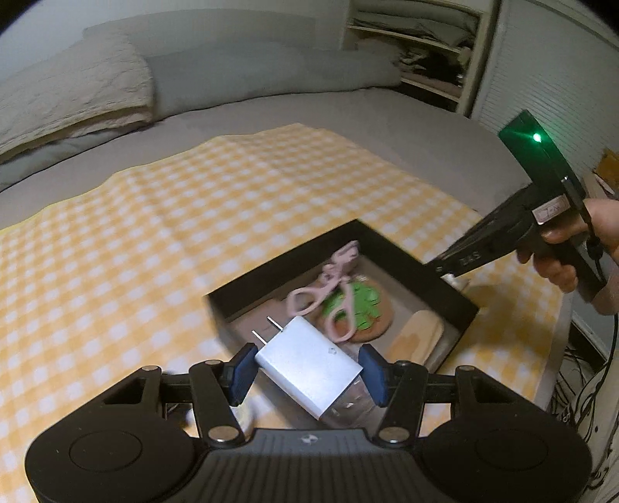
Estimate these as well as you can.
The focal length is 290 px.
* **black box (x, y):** column 402, row 255
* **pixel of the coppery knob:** not visible
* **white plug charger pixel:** column 310, row 364
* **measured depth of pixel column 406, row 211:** 48.3 cm
